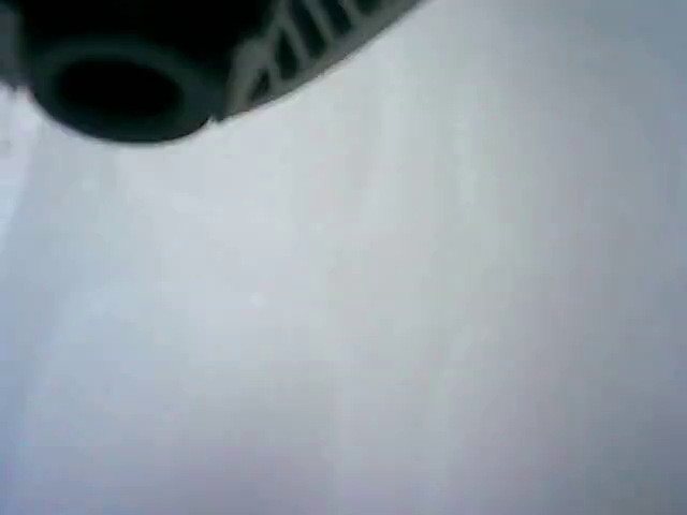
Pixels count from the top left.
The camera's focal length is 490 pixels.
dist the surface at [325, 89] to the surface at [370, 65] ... 0.019 meters
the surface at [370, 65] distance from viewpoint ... 0.186 meters
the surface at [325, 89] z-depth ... 0.189 meters
